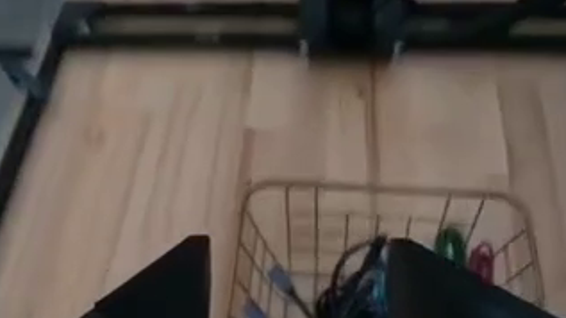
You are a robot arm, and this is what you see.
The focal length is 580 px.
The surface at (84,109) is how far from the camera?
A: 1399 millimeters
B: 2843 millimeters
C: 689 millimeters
C: 689 millimeters
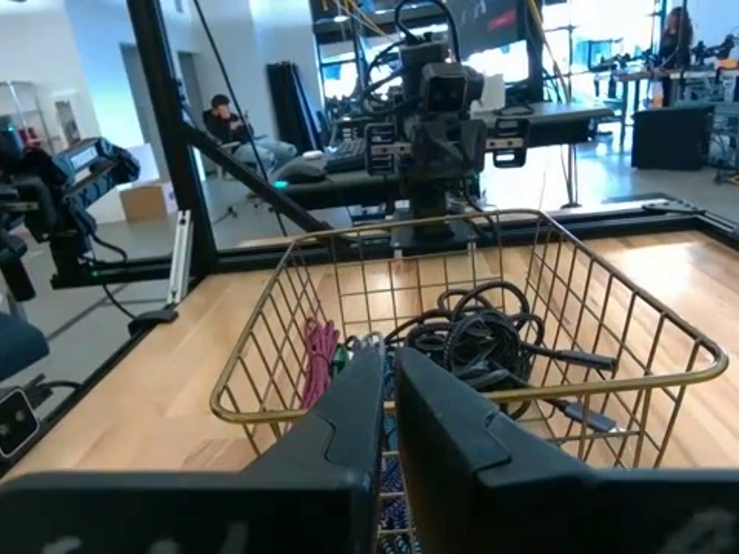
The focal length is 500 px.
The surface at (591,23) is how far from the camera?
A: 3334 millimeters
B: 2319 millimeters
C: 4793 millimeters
C: 4793 millimeters
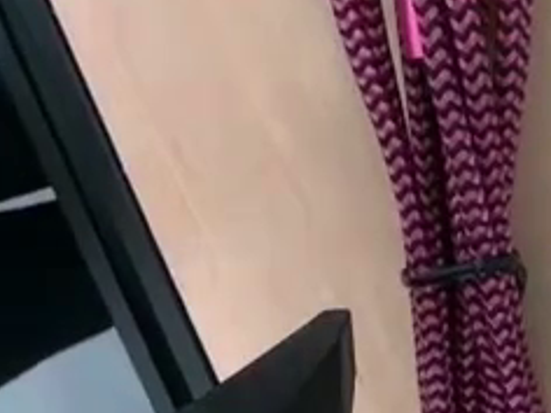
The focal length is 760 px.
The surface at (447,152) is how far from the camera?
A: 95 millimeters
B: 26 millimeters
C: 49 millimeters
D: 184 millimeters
A: 95 millimeters
